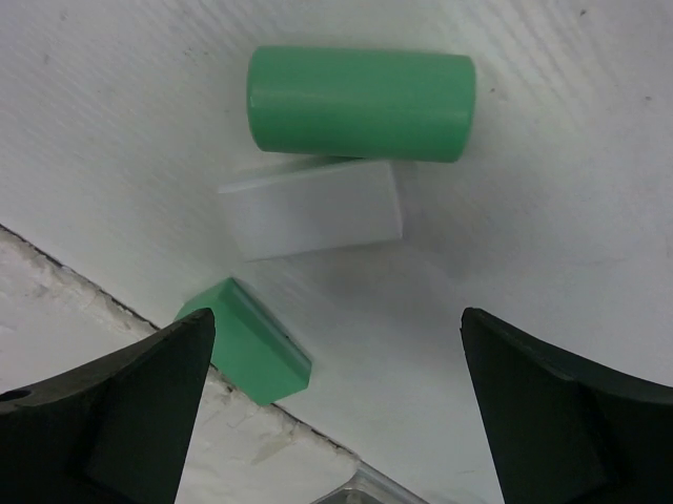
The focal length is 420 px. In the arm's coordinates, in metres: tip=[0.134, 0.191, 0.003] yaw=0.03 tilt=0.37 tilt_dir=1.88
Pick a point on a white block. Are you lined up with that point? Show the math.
White block: at (312, 210)
Spot straight below the gripper: (346, 279)
Gap right in the image ≈ -0.011 m
Gap up in the image ≈ 0.032 m
Image right, in the arm's axes = (cos(yaw), sin(yaw)) = (cos(0.03), sin(0.03)) = (1.000, 0.030)
Image up, in the arm's axes = (-sin(yaw), cos(yaw)) = (-0.030, 1.000)
Move = gap right × image right + gap up × image up = -0.011 × (1.000, 0.030) + 0.032 × (-0.030, 1.000) = (-0.012, 0.032) m
Goal = tip + move = (0.134, 0.191) + (-0.012, 0.032) = (0.122, 0.223) m
Distance to move = √((-0.012)² + 0.032²) = 0.034 m
Lined up (within 0.02 m)? 0.034 ≥ 0.02, so no
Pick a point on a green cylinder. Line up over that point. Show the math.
Green cylinder: at (360, 102)
Spot straight below the gripper: (346, 279)
Gap right in the image ≈ 0.006 m
Gap up in the image ≈ 0.072 m
Image right, in the arm's axes = (cos(yaw), sin(yaw)) = (cos(0.03), sin(0.03)) = (1.000, 0.030)
Image up, in the arm's axes = (-sin(yaw), cos(yaw)) = (-0.030, 1.000)
Move = gap right × image right + gap up × image up = 0.006 × (1.000, 0.030) + 0.072 × (-0.030, 1.000) = (0.004, 0.072) m
Goal = tip + move = (0.134, 0.191) + (0.004, 0.072) = (0.138, 0.263) m
Distance to move = √(0.004² + 0.072²) = 0.072 m
Lined up before moving (within 0.02 m)? 0.072 ≥ 0.02, so no
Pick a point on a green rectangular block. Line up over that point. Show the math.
Green rectangular block: at (244, 353)
Spot straight below the gripper: (346, 279)
Gap right in the image ≈ -0.041 m
Gap up in the image ≈ -0.030 m
Image right, in the arm's axes = (cos(yaw), sin(yaw)) = (cos(0.03), sin(0.03)) = (1.000, 0.030)
Image up, in the arm's axes = (-sin(yaw), cos(yaw)) = (-0.030, 1.000)
Move = gap right × image right + gap up × image up = -0.041 × (1.000, 0.030) + (-0.030) × (-0.030, 1.000) = (-0.040, -0.031) m
Goal = tip + move = (0.134, 0.191) + (-0.040, -0.031) = (0.094, 0.160) m
Distance to move = √((-0.040)² + (-0.031)²) = 0.051 m
Lined up before moving (within 0.02 m)? 0.051 ≥ 0.02, so no
